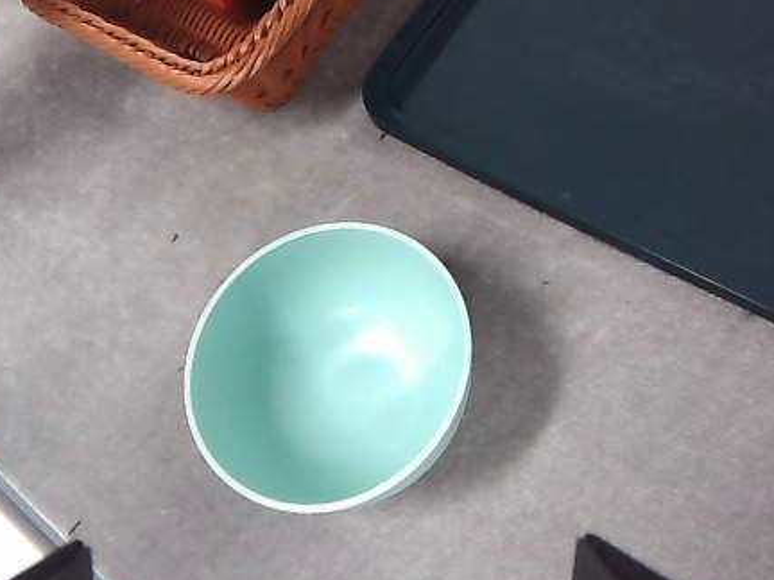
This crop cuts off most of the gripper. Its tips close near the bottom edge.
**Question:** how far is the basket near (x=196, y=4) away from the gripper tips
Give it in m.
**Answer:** Approximately 0.439m

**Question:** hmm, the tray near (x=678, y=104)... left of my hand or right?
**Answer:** Right

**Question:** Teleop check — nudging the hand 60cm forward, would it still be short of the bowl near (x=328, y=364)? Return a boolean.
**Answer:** False

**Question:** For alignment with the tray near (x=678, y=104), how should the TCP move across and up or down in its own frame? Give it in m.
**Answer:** Right: 0.151m; up: 0.052m

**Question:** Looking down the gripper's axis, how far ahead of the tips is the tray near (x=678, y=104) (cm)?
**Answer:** Approximately 27.0cm

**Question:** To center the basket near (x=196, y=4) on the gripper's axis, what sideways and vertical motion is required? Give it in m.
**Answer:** Left: 0.081m; up: 0.100m

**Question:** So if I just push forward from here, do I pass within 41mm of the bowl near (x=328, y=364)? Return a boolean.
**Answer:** False

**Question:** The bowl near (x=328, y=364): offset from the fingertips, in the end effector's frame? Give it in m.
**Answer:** Left: 0.002m; down: 0.059m; forward: 0.241m

